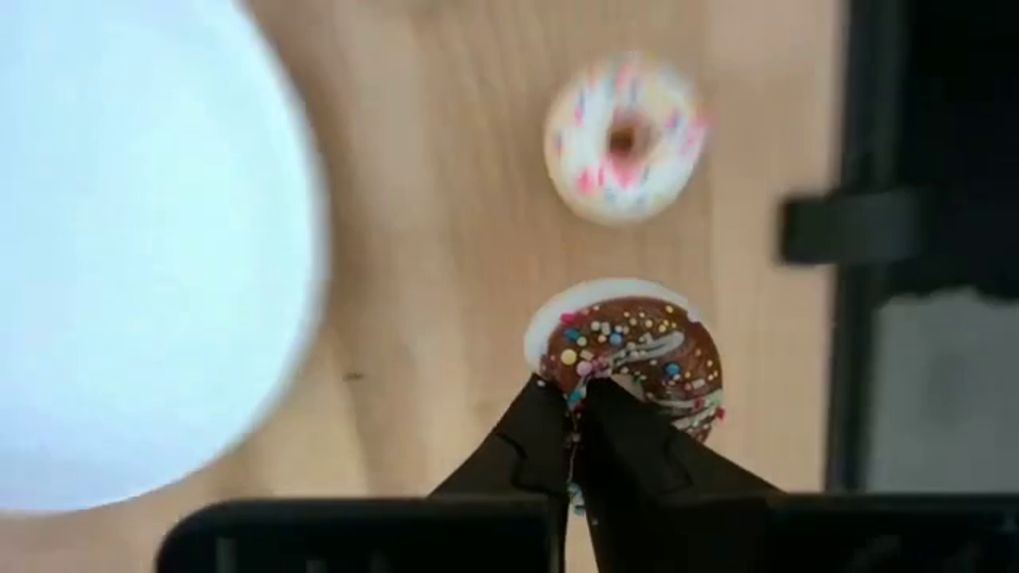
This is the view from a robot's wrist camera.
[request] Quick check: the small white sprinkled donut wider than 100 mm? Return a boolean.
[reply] false
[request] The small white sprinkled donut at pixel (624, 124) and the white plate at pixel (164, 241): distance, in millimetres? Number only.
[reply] 151
